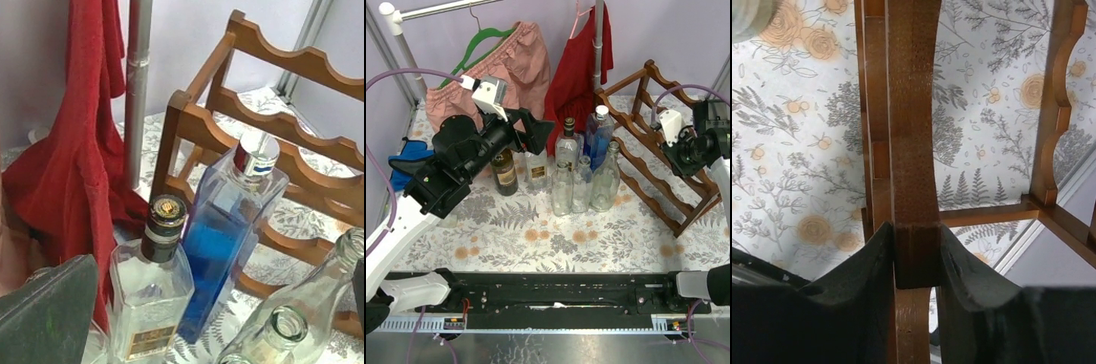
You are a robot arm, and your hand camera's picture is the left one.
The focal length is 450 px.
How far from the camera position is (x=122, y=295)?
15.14 inches

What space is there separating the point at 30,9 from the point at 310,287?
489 mm

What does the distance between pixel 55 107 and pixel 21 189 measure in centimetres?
21.3

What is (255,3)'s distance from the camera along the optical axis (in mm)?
796

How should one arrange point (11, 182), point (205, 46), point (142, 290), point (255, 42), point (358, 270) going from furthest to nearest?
point (205, 46), point (11, 182), point (255, 42), point (142, 290), point (358, 270)

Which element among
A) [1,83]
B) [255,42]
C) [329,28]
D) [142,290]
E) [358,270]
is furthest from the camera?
[329,28]

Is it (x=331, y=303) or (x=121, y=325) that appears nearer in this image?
(x=331, y=303)

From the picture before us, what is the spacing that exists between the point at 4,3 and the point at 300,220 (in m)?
0.517

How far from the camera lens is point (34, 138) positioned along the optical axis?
734 millimetres

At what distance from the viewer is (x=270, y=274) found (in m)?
0.650

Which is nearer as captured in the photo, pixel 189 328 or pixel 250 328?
pixel 250 328

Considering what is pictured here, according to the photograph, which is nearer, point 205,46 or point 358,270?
point 358,270

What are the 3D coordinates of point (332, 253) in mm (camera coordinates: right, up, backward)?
(119, -56, -344)

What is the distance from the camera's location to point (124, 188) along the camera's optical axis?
24.53 inches

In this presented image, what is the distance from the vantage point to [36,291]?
0.114 meters

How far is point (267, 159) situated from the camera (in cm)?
35.3

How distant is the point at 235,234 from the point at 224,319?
9.35 inches

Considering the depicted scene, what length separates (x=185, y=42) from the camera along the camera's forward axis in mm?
774

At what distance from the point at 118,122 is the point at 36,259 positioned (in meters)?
0.308

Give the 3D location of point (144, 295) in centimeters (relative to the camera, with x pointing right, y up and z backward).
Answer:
(-3.1, -9.7, -38.6)

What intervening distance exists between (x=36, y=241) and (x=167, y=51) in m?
0.378

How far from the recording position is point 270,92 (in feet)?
3.171

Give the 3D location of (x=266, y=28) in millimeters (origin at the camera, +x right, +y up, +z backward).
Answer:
(161, 290, -859)
